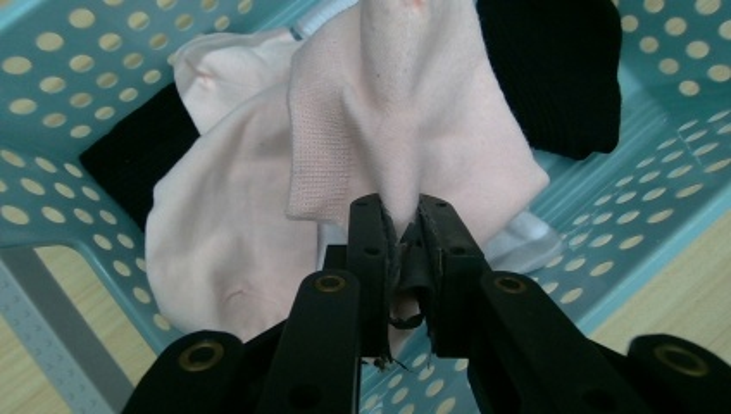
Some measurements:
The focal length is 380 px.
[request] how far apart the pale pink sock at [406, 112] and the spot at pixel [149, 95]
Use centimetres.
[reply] 16 cm
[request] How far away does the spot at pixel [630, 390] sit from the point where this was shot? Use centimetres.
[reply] 5 cm
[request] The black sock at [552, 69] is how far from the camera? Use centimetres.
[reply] 19 cm
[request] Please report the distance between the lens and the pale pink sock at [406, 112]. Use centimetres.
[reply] 10 cm
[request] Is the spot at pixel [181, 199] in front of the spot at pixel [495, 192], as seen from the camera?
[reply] no
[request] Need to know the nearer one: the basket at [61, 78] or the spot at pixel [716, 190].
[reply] the spot at pixel [716, 190]
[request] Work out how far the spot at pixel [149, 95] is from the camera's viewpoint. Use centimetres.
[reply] 20 cm
